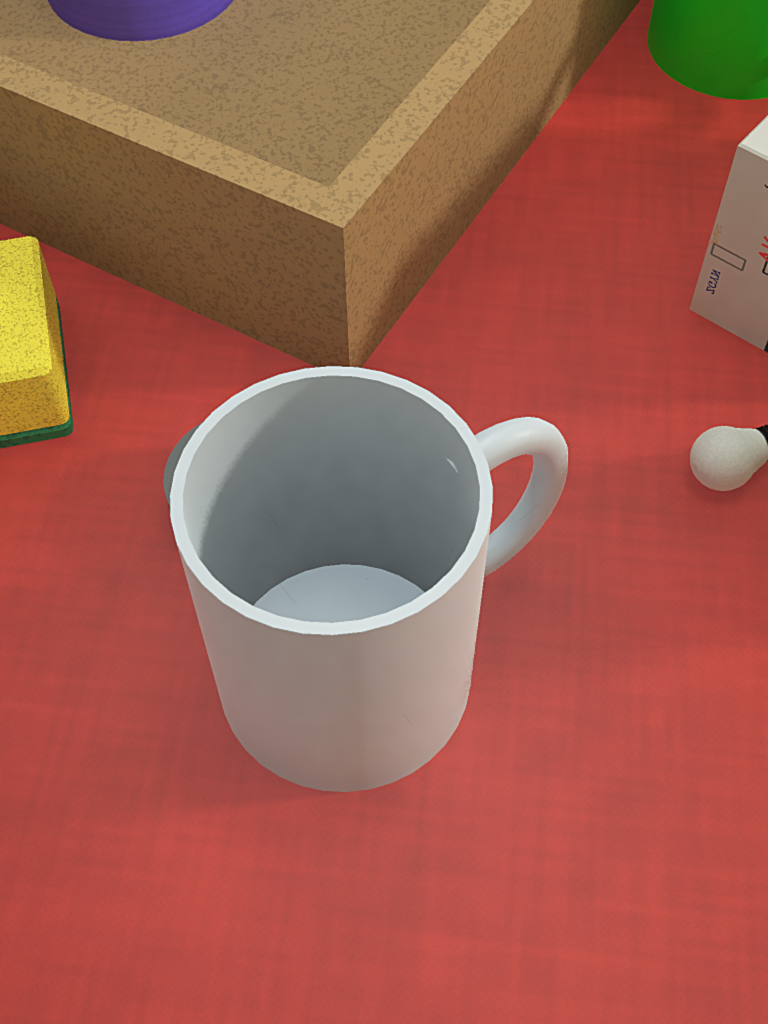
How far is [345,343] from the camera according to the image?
425 millimetres

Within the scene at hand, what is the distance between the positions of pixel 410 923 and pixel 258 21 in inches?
15.72

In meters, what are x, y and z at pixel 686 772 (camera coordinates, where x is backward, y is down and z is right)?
(-0.361, 0.076, 0.089)

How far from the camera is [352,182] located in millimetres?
390

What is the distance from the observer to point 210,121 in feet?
1.687

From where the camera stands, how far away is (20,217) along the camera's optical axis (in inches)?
18.69

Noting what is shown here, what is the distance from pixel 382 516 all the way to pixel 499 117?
0.595 feet

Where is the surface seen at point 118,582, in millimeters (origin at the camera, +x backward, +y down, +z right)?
(-397, 23, -86)

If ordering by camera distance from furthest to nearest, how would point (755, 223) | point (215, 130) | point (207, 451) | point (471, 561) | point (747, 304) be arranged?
point (215, 130)
point (747, 304)
point (755, 223)
point (207, 451)
point (471, 561)

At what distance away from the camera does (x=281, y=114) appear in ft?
1.694

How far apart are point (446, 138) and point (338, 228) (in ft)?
0.226

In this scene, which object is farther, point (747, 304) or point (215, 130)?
point (215, 130)

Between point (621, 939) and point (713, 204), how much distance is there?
0.292 metres

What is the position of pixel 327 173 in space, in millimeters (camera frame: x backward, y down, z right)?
(-497, -136, -23)

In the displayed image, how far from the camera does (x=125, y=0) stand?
527 mm

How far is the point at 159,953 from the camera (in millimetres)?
334

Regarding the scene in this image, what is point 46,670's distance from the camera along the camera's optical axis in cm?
38.1

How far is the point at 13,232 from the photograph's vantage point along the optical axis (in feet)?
1.587

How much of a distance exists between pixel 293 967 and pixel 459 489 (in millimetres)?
136

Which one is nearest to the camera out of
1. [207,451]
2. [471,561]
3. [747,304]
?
[471,561]

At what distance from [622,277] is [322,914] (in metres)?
0.261
